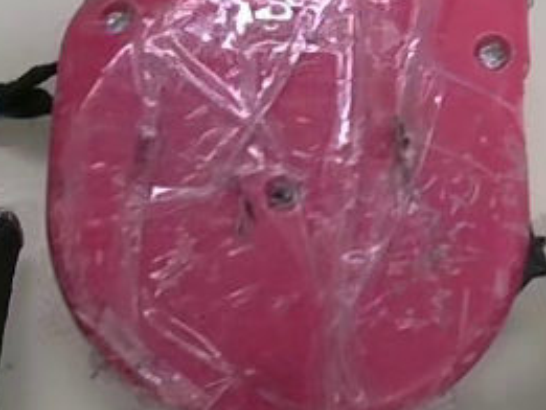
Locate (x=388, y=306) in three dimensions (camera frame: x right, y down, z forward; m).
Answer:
(0.012, 0.011, 0.088)

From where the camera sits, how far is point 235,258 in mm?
88

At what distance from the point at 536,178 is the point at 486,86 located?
0.84 inches

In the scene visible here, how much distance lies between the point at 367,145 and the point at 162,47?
0.084 feet

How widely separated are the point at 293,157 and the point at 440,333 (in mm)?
25

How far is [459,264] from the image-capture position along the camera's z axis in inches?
3.53

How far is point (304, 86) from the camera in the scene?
0.09 meters

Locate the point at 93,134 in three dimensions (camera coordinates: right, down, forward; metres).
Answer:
(-0.020, -0.008, 0.090)

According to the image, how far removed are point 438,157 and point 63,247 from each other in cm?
4.2

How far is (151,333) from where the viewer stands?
0.286 feet

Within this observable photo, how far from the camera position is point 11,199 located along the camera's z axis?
0.345 feet

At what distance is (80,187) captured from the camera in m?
0.09

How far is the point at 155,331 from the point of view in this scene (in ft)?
0.29

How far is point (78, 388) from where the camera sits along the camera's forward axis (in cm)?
10.1

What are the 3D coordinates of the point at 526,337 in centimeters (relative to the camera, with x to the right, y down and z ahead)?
(3.2, 1.7, 10.5)

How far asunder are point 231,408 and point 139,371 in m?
0.01

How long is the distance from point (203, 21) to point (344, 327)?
0.04m

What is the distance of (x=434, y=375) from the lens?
0.09 meters
